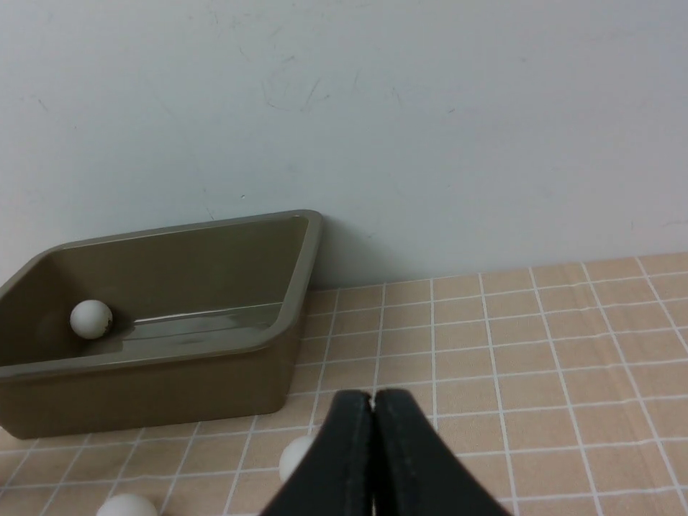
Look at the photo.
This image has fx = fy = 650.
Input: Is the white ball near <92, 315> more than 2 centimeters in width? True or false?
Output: true
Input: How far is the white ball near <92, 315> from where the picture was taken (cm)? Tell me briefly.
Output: The camera is separated from the white ball near <92, 315> by 65.7 centimeters.
